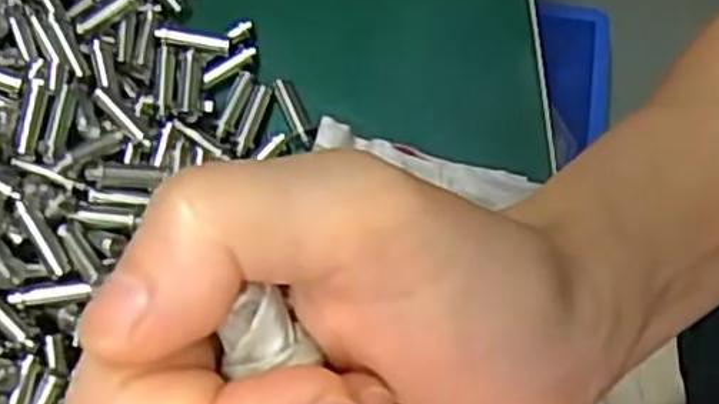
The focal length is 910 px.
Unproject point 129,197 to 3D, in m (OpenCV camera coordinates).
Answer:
(-0.059, -0.001, 0.231)

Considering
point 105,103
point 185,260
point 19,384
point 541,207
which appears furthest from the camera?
point 105,103

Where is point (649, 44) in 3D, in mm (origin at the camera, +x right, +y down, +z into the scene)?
(491, -266, 1546)

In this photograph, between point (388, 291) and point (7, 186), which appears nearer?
point (388, 291)

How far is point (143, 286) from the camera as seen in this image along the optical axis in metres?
0.126

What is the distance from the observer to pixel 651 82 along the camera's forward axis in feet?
5.145

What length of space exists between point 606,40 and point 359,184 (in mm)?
960

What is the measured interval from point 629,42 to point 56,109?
4.739 ft

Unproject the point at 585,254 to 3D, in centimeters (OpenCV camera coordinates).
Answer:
(4.1, 1.0, 16.7)

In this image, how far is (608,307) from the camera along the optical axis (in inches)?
6.58

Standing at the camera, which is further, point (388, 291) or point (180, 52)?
point (180, 52)

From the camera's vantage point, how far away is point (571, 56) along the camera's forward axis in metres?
1.060

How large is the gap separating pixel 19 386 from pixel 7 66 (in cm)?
8.6

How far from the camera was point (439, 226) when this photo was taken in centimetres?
13.6

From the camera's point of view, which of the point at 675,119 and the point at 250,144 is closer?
the point at 675,119

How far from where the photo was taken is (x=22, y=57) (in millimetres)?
243

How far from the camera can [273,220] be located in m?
0.128

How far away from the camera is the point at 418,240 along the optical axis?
0.135 meters

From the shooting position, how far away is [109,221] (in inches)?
8.91

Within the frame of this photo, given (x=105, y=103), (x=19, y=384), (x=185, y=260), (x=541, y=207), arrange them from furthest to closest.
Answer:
(x=105, y=103), (x=19, y=384), (x=541, y=207), (x=185, y=260)

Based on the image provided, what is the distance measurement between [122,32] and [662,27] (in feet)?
4.741

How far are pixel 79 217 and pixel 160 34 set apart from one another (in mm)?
58
